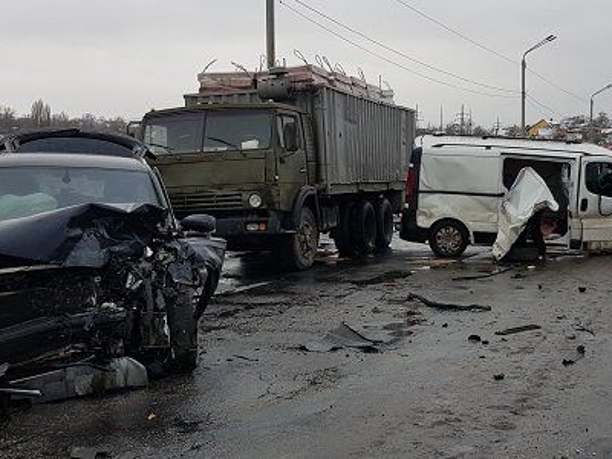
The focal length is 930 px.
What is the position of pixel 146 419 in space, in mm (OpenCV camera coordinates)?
(-944, 1130, 5580)

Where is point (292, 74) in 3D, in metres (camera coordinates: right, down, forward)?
(-0.20, -2.49, 14.90)

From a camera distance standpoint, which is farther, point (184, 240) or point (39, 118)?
point (39, 118)

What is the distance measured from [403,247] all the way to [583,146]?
14.4ft

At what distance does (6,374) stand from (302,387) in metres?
1.91

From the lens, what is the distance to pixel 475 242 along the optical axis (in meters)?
15.6

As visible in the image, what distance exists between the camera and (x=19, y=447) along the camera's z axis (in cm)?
508

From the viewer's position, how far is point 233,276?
14006 mm

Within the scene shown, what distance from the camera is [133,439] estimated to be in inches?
203

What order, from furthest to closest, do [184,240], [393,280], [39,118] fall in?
1. [39,118]
2. [393,280]
3. [184,240]

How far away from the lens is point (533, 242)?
49.4ft

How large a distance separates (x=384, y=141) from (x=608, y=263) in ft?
17.9

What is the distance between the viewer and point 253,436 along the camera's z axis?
16.9 ft

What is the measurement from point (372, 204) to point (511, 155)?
129 inches

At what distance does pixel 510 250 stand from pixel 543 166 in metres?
1.97

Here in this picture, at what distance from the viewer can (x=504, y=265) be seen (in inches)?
571

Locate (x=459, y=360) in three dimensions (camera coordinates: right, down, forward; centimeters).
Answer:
(121, 103, 721)

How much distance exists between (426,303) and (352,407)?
4.70m

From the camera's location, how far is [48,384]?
589 centimetres

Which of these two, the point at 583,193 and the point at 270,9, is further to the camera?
the point at 270,9

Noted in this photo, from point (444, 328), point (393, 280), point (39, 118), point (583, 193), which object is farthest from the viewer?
point (39, 118)

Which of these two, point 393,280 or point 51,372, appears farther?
point 393,280

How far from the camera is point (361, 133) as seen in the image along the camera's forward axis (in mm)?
16518
